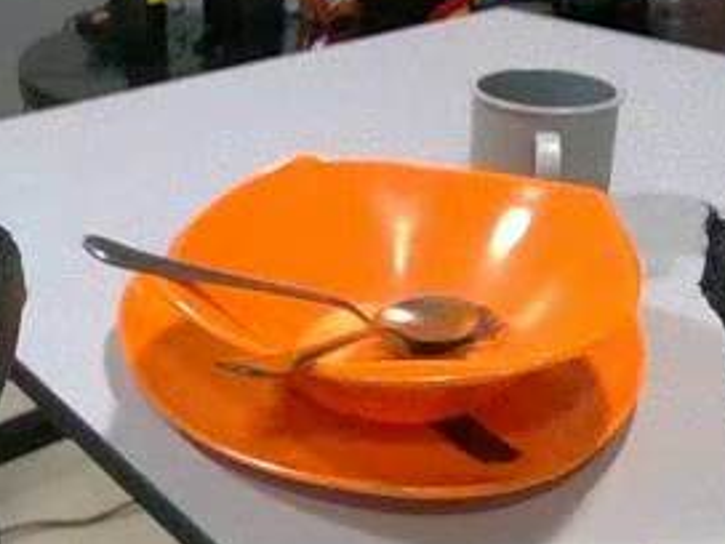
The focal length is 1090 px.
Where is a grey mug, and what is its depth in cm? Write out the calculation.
Position in the image: (542, 129)
Edge pixels: (473, 110), (614, 134)
Span in the image = sqrt((614 - 473)**2 + (134 - 110)**2) = 143 px
True span ~ 7.0 cm
Depth = focal length * true span / span in the image = 1090 * 7.0 / 143 = 53.4 cm
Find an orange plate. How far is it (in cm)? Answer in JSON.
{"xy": [363, 433], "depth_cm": 39.2}
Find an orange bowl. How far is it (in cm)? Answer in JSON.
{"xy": [377, 284], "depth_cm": 46.6}
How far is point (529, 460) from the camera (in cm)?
37.3
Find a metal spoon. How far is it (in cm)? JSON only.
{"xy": [433, 321], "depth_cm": 42.4}
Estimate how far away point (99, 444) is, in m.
0.406
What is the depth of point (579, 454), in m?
0.374
